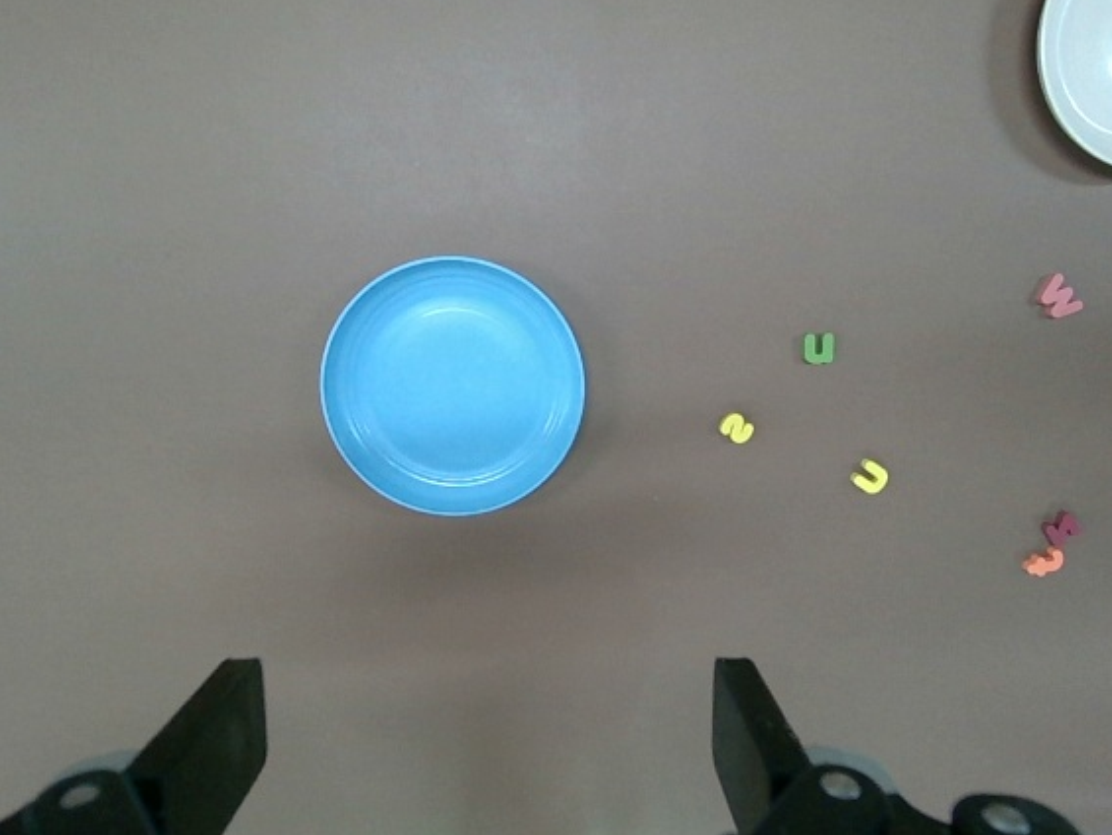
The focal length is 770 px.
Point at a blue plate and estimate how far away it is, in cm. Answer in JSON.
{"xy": [451, 386], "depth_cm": 59.2}
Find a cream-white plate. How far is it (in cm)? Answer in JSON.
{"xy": [1109, 42], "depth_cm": 55.8}
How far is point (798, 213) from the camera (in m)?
0.58
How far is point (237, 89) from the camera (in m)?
0.56
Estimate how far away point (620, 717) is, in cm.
65.3
